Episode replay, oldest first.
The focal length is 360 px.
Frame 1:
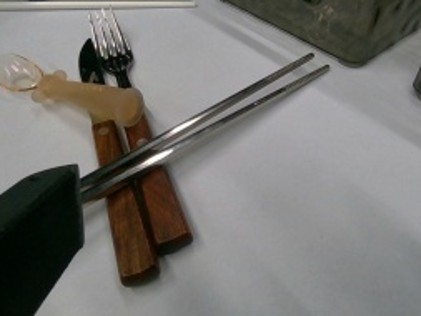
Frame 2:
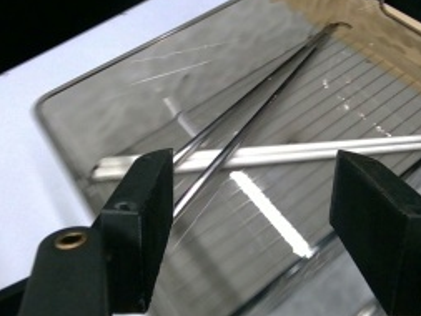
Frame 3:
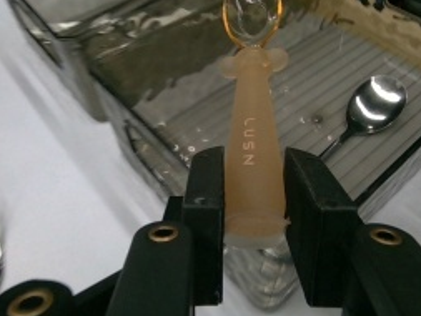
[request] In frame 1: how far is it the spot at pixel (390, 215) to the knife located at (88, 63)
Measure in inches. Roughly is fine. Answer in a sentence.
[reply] The distance of the spot at pixel (390, 215) from the knife located at (88, 63) is about 8 in.
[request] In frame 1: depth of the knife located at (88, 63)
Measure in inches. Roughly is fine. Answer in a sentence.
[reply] The knife located at (88, 63) sits 10 in from the camera.
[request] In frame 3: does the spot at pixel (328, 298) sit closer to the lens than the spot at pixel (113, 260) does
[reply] yes
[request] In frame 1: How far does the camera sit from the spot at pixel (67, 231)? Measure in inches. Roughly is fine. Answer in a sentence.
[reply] The picture puts the spot at pixel (67, 231) at a depth of 3 in.
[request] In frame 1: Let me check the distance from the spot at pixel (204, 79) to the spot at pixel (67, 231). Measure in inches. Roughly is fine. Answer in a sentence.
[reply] The distance from the spot at pixel (204, 79) to the spot at pixel (67, 231) is 7 in.
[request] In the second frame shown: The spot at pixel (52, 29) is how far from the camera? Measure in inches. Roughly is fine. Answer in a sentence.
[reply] Seen from the camera, the spot at pixel (52, 29) lies at a depth of 16 in.
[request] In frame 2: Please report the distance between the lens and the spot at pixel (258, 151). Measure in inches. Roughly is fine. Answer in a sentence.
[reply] The spot at pixel (258, 151) is at a depth of 10 in.
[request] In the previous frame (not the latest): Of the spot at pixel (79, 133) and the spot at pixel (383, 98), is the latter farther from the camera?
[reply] yes
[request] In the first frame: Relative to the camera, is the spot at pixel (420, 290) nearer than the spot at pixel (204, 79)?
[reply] yes
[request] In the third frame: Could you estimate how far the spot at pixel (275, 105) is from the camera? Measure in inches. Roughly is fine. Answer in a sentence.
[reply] The spot at pixel (275, 105) has a depth from the camera of 11 in.
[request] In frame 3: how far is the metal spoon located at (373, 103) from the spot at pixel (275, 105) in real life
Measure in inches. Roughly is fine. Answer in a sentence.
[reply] The spot at pixel (275, 105) and the metal spoon located at (373, 103) sit about 3 in from each other.
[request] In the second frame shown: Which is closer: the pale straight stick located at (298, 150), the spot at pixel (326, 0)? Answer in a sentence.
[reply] Of the spot at pixel (326, 0) and the pale straight stick located at (298, 150), the one nearer the lens is the pale straight stick located at (298, 150).
